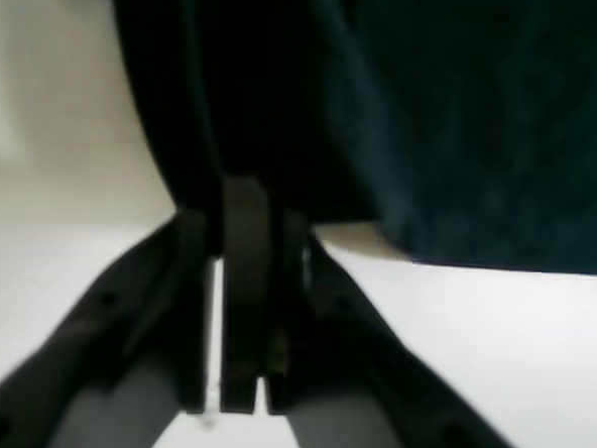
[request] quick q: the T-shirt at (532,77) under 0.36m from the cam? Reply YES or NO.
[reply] YES.
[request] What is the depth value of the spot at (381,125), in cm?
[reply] 16cm.
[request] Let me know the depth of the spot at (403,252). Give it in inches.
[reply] 7in.
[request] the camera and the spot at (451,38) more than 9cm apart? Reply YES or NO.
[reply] YES.
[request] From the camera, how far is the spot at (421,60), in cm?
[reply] 17cm.
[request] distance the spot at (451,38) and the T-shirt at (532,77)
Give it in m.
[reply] 0.03m.
